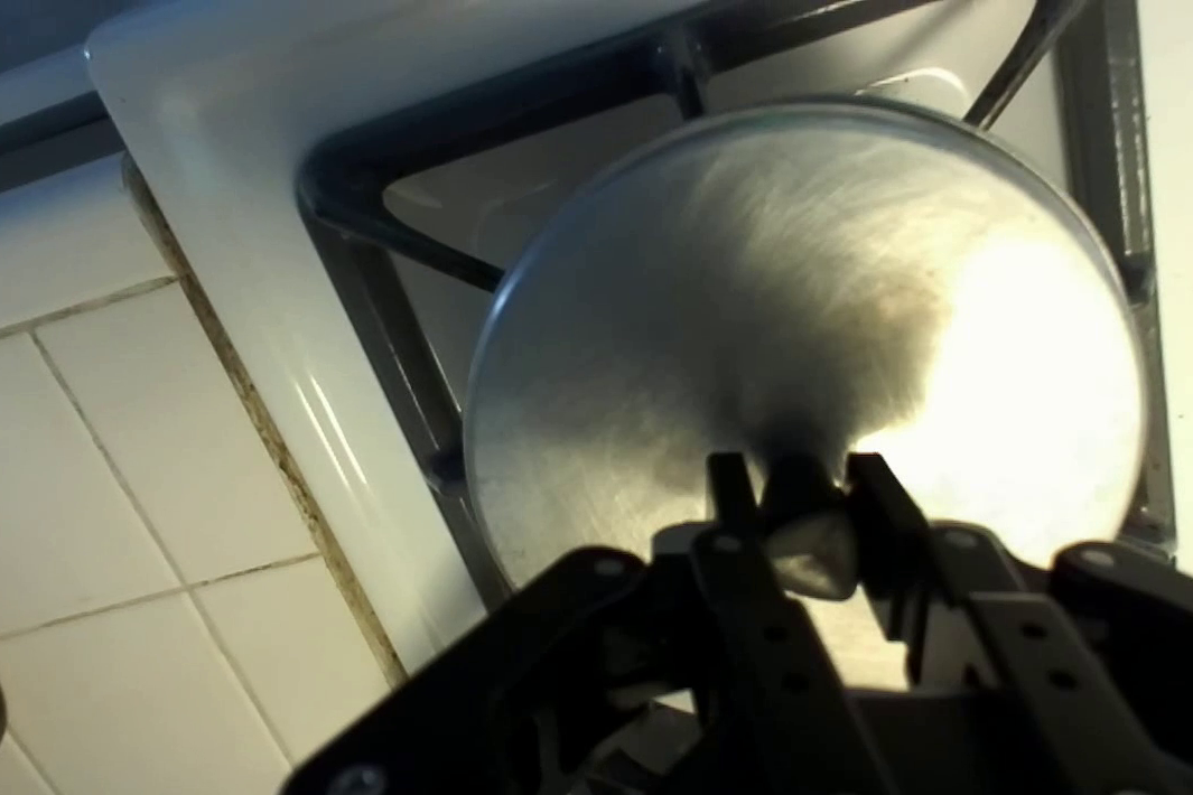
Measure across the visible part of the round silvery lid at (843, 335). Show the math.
Real span: about 14.4 cm
Endpoints: (478, 350), (1130, 324)
Span in pixels = sqrt((1130 - 478)^2 + (350 - 324)^2) = 653 px
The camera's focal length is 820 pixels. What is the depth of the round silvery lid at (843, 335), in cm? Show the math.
Distance from the camera = focal length * real span / span in pixels = 820 * 14.4 / 653 = 18.1 cm
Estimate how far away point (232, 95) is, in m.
0.26
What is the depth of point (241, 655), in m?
0.34
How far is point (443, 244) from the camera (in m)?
0.25
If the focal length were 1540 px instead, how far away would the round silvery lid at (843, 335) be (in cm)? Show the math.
Distance from the camera = focal length * real span / span in pixels = 1540 * 14.4 / 653 = 34.0 cm
